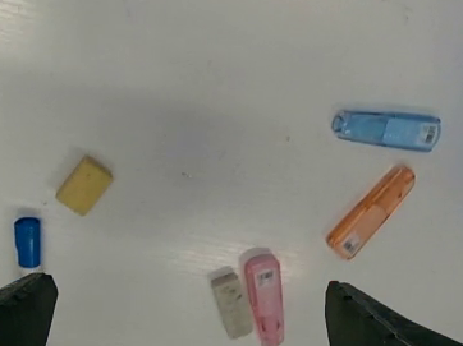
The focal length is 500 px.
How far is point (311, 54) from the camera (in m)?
0.333
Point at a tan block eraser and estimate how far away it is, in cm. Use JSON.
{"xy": [86, 184], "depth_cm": 31.8}
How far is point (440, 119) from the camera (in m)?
0.380
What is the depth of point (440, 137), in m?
0.385
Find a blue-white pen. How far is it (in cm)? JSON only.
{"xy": [26, 227], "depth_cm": 31.9}
